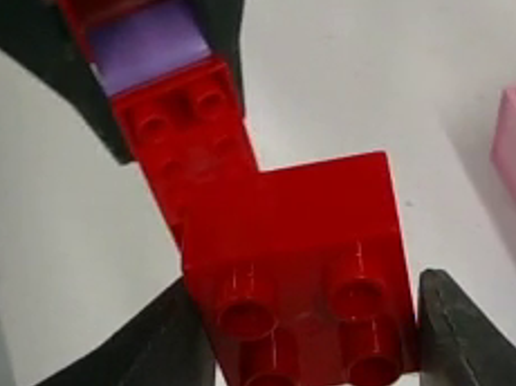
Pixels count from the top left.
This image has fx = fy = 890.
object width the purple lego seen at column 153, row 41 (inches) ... 1.2
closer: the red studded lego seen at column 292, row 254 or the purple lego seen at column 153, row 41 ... red studded lego
